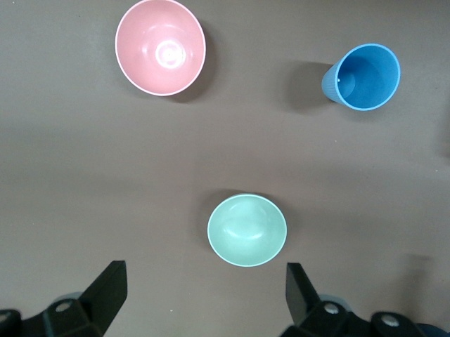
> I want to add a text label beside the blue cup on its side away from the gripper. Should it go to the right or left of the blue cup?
right
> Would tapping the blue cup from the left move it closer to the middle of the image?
no
